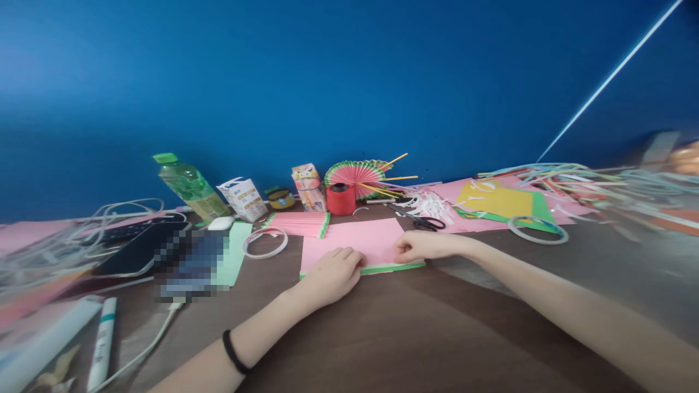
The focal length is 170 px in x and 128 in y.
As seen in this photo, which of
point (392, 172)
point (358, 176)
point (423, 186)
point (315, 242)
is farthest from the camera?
point (392, 172)

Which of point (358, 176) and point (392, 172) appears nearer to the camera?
point (358, 176)

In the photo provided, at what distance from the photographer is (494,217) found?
1.261 feet

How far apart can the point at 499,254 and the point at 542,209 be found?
323 mm

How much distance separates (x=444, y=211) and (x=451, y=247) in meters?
0.21

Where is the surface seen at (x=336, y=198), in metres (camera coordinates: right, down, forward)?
(-0.015, 0.002, 0.394)

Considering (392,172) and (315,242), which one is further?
(392,172)

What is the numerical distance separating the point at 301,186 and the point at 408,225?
282 millimetres

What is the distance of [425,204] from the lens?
43.8 centimetres

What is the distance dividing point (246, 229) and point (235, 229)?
2.2 centimetres

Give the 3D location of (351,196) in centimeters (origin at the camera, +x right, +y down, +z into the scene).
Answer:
(1.8, -0.6, 40.0)

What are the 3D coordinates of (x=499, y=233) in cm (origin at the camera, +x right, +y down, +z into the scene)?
(31.6, 9.5, 35.2)

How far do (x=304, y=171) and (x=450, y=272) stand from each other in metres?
0.40

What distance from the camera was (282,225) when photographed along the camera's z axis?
397mm

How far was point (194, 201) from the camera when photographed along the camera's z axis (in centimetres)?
37.9

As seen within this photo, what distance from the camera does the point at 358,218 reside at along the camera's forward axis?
415mm

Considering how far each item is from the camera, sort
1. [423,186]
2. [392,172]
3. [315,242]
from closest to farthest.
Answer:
[315,242] → [423,186] → [392,172]

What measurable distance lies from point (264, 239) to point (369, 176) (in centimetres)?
29.2

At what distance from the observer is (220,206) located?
16.57 inches

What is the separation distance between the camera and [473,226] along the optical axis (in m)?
0.37

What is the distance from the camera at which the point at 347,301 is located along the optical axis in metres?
0.25

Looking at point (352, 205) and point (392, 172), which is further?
point (392, 172)

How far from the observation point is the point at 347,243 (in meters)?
0.35
